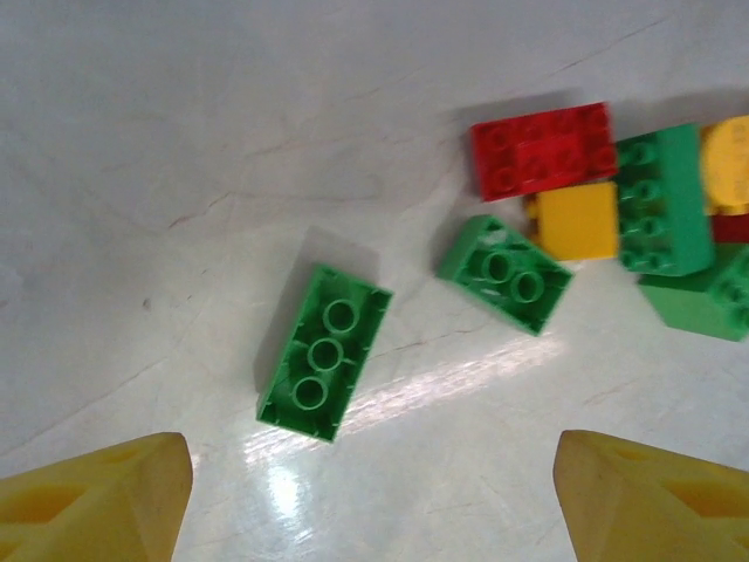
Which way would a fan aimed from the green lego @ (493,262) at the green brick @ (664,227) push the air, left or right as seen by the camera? right
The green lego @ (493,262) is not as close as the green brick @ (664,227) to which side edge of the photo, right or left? right
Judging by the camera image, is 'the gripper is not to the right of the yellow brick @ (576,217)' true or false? true
